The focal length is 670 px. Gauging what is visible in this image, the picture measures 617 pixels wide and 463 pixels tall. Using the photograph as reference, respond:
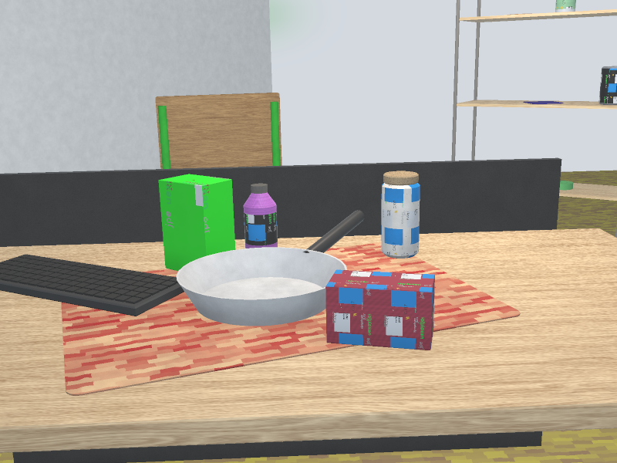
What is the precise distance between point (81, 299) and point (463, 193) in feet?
2.978

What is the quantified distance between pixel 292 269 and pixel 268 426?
1.360 ft

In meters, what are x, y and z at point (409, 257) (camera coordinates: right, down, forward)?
(0.173, 0.044, 1.149)

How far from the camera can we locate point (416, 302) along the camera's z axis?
77.3 cm

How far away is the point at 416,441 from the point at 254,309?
99.6 centimetres

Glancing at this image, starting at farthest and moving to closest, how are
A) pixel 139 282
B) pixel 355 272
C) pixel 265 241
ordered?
1. pixel 265 241
2. pixel 139 282
3. pixel 355 272

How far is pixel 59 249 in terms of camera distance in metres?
1.257

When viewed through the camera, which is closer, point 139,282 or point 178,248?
point 139,282

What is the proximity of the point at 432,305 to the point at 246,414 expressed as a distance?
258 millimetres

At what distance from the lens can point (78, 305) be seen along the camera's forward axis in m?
0.957

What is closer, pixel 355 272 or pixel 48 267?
pixel 355 272

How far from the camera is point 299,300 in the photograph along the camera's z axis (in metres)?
0.854

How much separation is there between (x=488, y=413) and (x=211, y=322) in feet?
1.261

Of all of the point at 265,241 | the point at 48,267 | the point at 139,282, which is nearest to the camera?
the point at 139,282

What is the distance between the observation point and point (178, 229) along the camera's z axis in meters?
1.081

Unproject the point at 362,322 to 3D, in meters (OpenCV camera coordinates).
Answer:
(0.064, 0.107, 0.795)

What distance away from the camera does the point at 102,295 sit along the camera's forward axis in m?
0.948

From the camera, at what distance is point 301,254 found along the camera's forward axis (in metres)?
1.048

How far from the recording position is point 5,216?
1.505 metres

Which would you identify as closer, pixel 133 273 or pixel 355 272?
pixel 355 272

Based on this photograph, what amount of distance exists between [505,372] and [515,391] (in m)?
0.044

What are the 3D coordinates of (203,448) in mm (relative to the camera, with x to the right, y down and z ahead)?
(-259, 538, 1667)

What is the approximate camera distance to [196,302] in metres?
0.890
